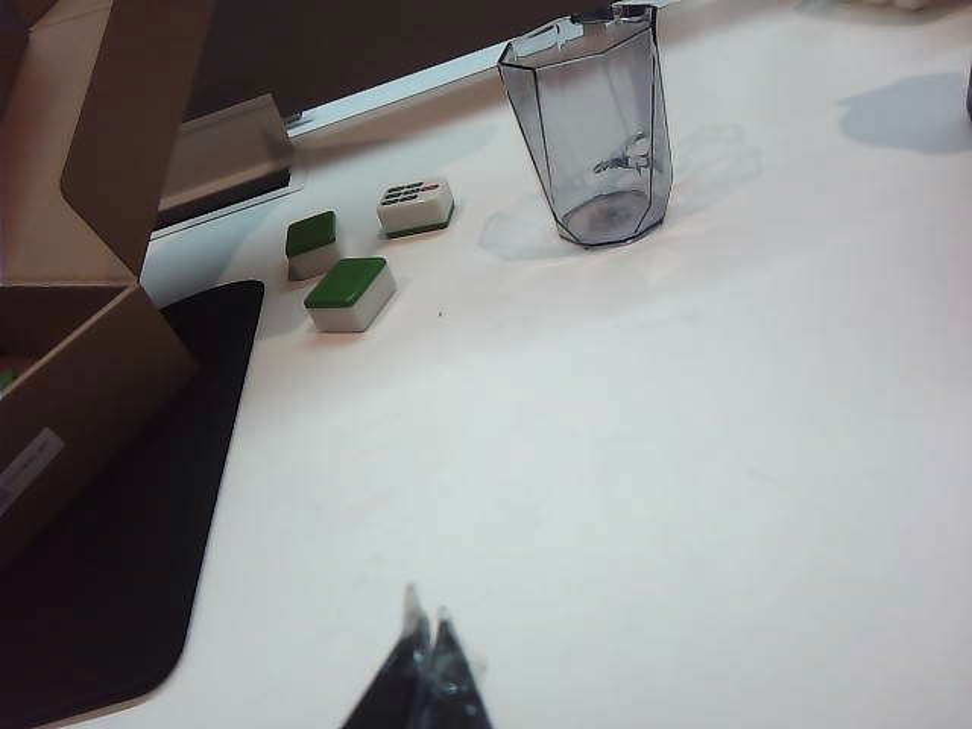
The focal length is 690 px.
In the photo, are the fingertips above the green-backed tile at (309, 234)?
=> no
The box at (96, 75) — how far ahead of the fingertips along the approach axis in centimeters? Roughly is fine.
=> 28 cm
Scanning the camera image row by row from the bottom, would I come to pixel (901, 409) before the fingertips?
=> no
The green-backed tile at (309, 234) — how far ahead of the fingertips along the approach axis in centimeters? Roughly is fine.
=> 36 cm
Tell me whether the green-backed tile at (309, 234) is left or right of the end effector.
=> left
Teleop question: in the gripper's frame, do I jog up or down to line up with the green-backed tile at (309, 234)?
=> down
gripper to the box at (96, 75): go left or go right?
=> left
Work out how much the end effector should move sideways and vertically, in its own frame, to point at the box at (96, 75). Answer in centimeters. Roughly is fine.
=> left by 19 cm; up by 3 cm
